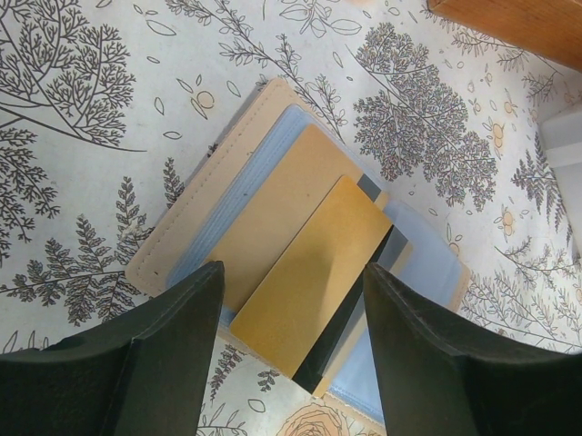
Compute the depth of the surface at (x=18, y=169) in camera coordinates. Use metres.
0.130 metres
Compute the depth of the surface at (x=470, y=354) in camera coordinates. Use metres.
0.064 metres
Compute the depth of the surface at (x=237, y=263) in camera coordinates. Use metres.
0.155 metres
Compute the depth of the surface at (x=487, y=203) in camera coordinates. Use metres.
0.250 metres
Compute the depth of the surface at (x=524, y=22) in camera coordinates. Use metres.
0.253 metres
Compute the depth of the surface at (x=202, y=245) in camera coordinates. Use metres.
0.151 metres
